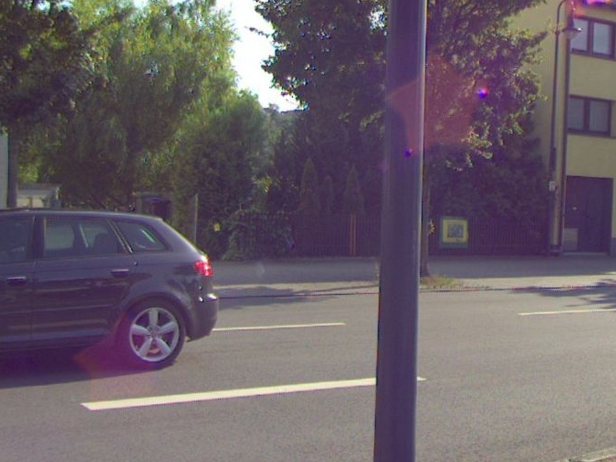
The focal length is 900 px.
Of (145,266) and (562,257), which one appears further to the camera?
(562,257)

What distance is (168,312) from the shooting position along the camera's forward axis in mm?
8242

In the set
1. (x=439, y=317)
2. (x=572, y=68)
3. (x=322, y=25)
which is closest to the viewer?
(x=439, y=317)

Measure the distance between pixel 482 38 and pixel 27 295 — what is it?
41.8 feet

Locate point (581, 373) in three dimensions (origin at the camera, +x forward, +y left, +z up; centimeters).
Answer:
(800, -244, -122)

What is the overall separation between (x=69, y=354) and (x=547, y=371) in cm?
439

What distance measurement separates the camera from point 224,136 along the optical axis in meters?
24.5

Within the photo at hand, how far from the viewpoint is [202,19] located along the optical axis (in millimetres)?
29705

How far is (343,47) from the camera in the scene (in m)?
16.6

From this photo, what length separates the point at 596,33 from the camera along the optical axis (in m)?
26.3

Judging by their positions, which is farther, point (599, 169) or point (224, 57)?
point (224, 57)

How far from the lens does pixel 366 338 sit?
992 cm

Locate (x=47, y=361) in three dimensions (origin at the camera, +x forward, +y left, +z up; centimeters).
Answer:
(818, 234, -112)

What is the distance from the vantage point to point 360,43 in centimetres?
1661

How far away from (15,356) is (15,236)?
120 cm

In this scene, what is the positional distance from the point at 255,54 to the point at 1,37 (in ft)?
17.7

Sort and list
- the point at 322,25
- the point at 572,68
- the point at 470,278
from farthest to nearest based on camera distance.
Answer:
the point at 572,68 → the point at 470,278 → the point at 322,25

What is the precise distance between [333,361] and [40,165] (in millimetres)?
24987

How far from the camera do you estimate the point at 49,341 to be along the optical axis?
7.77 metres

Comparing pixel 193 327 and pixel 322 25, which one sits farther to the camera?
pixel 322 25

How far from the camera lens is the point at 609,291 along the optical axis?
16.0m

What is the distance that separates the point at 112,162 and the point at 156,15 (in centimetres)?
513

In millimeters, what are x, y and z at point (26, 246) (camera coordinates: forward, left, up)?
(8128, 2535, -129)
